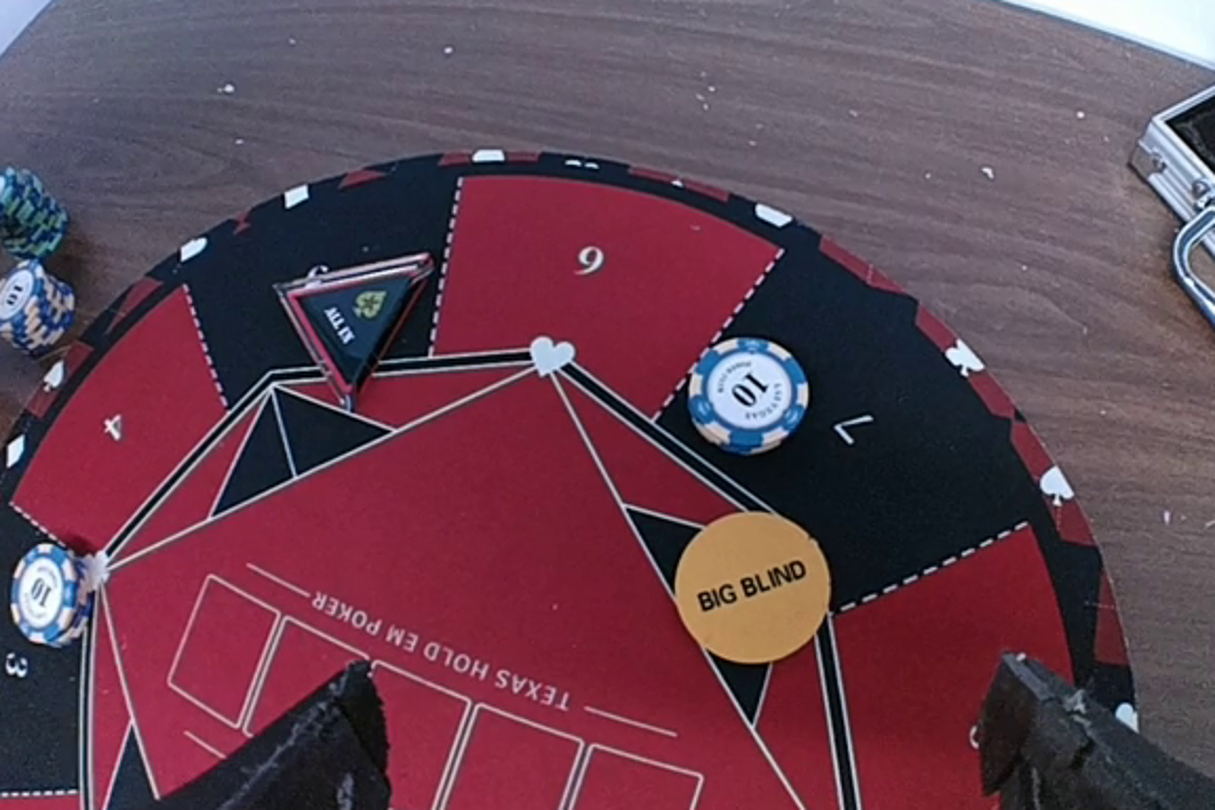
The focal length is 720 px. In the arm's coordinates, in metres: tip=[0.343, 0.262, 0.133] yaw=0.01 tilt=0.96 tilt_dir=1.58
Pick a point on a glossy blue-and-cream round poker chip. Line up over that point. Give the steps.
Glossy blue-and-cream round poker chip: pixel (745, 387)
Going straight down, the gripper lands at: (692, 721)
Gap right in the picture: about 0.020 m
Gap up in the picture: about 0.108 m
Picture right, in the arm's axes = (cos(yaw), sin(yaw)) = (cos(0.01), sin(0.01)) = (1.000, 0.010)
Picture up, in the arm's axes = (-sin(yaw), cos(yaw)) = (-0.010, 1.000)
Move = gap right * picture right + gap up * picture up = 0.020 * (1.000, 0.010) + 0.108 * (-0.010, 1.000) = (0.019, 0.108) m
New position = tip + move = (0.343, 0.262) + (0.019, 0.108) = (0.362, 0.370) m
Distance to move = sqrt(0.019^2 + 0.108^2) = 0.110 m
Lined up already (within 0.02 m)? 0.110 >= 0.02, so no
